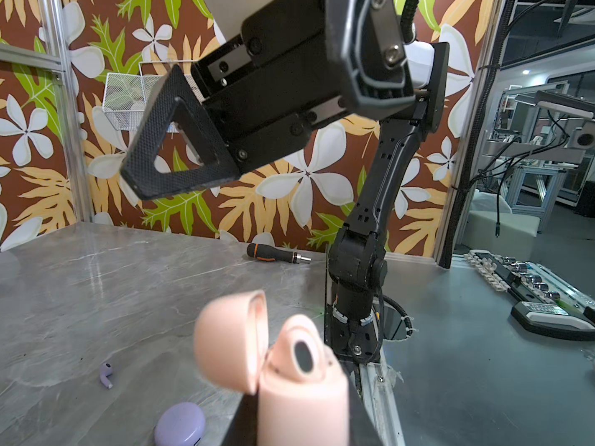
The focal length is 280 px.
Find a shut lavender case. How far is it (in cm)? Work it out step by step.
Location: (180, 428)
Edges: (160, 417), (198, 442)
Size in pixels = sqrt((198 - 160)**2 + (442 - 417)**2) = 45 px
True size ~ 4.8 cm
Distance = focal length * true size / size in pixels = 280 * 4.8 / 45 = 29.9 cm
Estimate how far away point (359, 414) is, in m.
0.072
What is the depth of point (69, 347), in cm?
39.3
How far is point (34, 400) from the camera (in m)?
0.322
